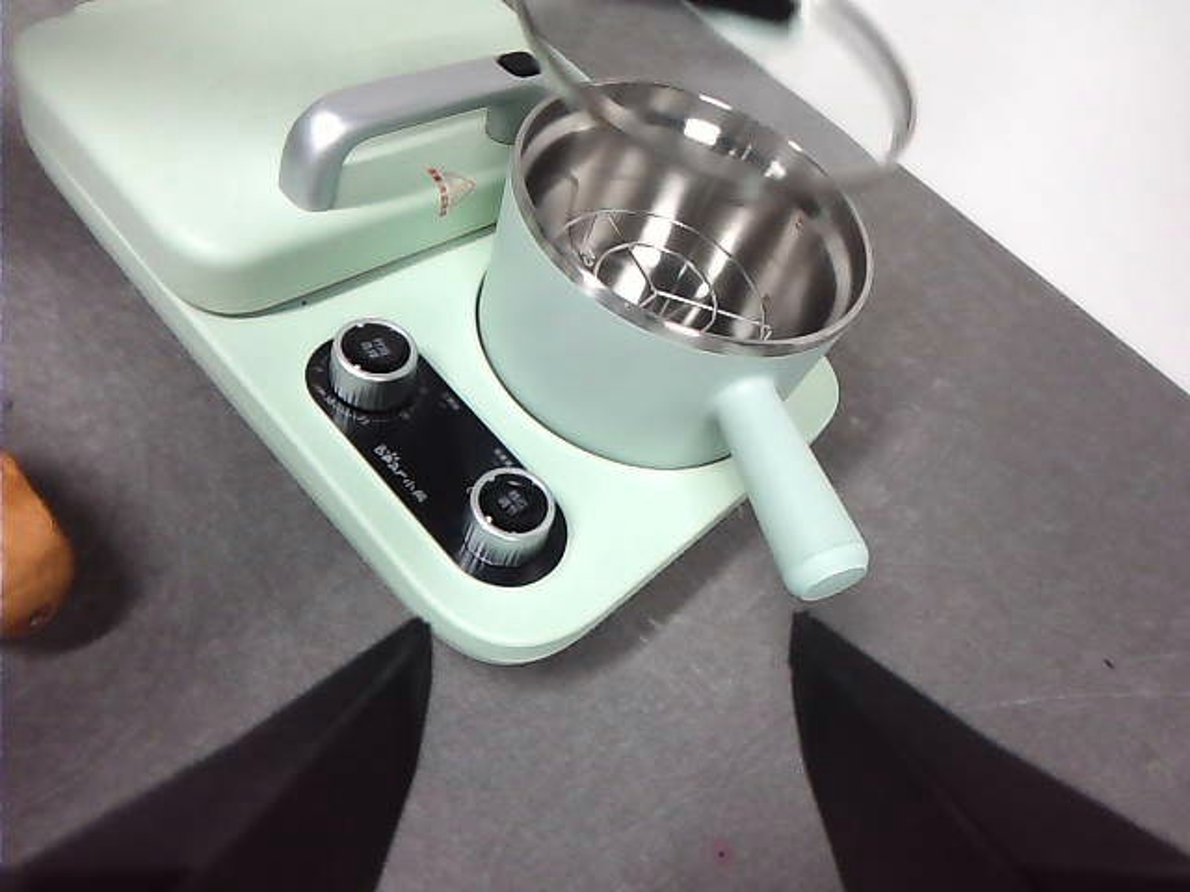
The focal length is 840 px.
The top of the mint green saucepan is 14.2 cm above the table.
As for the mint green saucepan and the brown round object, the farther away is the mint green saucepan.
